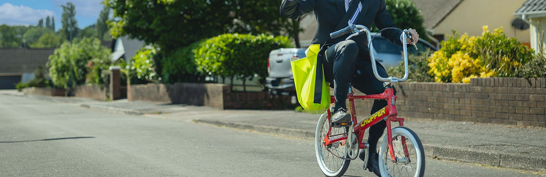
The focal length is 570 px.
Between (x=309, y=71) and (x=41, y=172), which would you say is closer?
(x=309, y=71)

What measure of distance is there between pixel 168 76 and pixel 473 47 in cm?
1146

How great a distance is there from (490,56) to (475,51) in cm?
33

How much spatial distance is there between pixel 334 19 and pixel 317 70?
43 cm

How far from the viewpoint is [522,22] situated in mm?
23774

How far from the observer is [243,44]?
1504cm

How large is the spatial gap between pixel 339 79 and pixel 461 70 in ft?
19.3

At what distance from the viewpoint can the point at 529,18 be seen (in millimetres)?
17162

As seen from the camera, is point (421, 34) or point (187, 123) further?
point (421, 34)

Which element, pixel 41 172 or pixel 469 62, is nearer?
pixel 41 172

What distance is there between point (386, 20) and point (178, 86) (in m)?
13.8

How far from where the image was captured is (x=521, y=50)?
9.46m

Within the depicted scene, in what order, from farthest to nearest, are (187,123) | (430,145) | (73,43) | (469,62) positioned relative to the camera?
(73,43)
(187,123)
(469,62)
(430,145)

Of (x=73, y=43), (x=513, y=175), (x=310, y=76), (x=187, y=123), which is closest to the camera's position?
(x=310, y=76)

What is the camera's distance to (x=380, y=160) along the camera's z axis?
437 cm

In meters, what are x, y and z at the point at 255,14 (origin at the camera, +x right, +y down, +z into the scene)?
(-0.57, -2.47, 18.87)

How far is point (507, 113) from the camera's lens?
8.60m

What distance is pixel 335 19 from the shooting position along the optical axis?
4509 millimetres

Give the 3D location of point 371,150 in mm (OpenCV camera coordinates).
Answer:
(774, 488, 4567)

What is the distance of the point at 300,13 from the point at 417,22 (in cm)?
1609

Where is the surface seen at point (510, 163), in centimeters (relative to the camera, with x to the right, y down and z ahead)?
(229, 72, 574)

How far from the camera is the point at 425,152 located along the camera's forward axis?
21.4ft

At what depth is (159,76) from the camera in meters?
20.1
